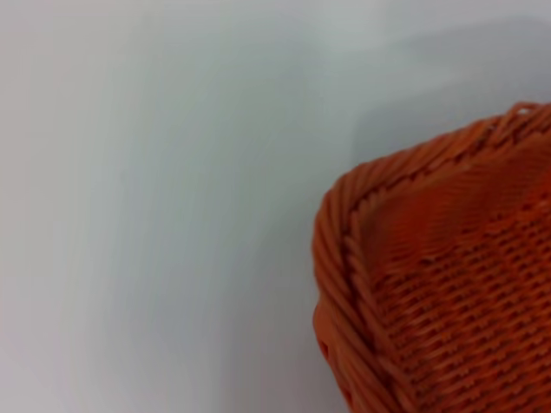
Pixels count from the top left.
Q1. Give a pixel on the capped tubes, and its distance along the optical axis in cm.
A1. I can't tell, because I don't see any capped tubes.

Q2. If I'm looking through this camera, how far away is pixel (393, 140)? [cm]
A2. 31.0 cm

Q3. The orange basket @ (449, 285) and pixel (219, 13): distance? [cm]
A3. 19.6 cm

